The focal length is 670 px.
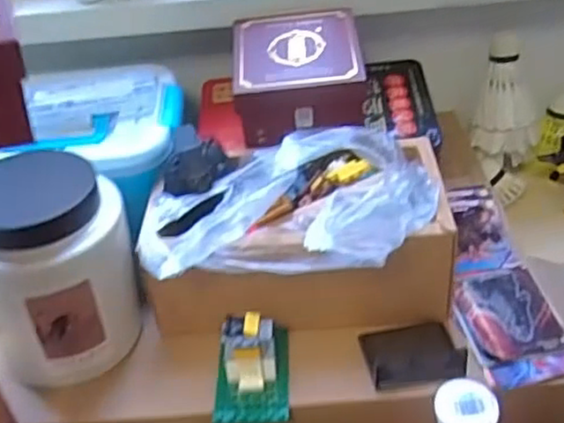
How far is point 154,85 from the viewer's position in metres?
0.544

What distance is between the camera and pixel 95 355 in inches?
17.81

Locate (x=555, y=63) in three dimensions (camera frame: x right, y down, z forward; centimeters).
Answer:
(26.7, -14.5, 65.1)

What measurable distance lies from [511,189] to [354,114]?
8.04 inches

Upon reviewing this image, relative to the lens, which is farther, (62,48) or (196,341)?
(62,48)

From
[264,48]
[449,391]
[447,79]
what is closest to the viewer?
[449,391]

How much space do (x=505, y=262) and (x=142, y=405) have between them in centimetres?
28.7

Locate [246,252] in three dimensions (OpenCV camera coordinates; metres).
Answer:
(-0.023, 0.027, 0.435)

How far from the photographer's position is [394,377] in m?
0.439

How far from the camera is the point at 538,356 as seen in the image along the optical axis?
448 millimetres

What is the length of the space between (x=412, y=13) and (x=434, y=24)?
0.023 meters

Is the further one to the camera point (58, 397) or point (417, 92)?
point (417, 92)

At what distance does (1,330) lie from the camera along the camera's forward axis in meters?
0.445

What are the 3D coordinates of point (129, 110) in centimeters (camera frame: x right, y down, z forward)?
(-12.6, -8.3, 54.0)

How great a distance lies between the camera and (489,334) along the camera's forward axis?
461 millimetres

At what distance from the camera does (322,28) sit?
541 mm

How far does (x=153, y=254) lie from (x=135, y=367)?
117 mm

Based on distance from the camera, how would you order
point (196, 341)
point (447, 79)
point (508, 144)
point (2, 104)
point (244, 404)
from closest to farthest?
point (2, 104), point (244, 404), point (196, 341), point (508, 144), point (447, 79)

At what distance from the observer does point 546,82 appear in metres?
0.658

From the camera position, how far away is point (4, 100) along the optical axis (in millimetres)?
269

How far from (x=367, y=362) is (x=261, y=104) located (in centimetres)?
20.8

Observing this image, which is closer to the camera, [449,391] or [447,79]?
[449,391]

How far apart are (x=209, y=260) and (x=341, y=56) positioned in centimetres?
20.1
